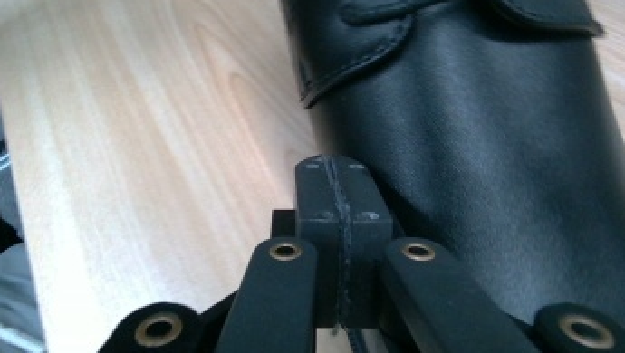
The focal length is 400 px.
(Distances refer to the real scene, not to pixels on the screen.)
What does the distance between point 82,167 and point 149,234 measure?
2.33 inches

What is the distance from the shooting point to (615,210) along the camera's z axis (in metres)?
0.089

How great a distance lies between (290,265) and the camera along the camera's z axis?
6.9 centimetres

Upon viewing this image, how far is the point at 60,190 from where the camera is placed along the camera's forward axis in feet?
0.624

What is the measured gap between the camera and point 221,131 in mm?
189

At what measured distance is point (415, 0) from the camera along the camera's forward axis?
95 mm

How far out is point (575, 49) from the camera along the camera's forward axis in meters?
0.096

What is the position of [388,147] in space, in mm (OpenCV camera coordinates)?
(18, -7, 96)

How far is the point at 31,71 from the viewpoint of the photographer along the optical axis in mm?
236

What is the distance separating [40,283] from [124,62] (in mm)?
127

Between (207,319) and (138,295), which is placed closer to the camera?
(207,319)

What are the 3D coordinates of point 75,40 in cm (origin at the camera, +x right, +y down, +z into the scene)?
(-15.2, -8.7, 24.2)

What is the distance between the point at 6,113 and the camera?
224mm

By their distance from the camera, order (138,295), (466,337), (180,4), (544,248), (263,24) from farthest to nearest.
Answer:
(180,4), (263,24), (138,295), (544,248), (466,337)

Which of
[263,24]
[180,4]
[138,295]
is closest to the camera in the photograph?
[138,295]

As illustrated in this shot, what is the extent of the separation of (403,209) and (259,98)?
0.120 m

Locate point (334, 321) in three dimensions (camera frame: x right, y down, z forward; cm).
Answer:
(0.4, 3.0, 8.3)

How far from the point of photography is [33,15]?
0.264 meters

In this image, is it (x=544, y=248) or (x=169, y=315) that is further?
(x=544, y=248)

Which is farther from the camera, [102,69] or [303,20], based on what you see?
[102,69]

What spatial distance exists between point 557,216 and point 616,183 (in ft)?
0.057

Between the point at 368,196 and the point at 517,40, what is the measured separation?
0.172 feet

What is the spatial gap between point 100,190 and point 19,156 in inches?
2.49
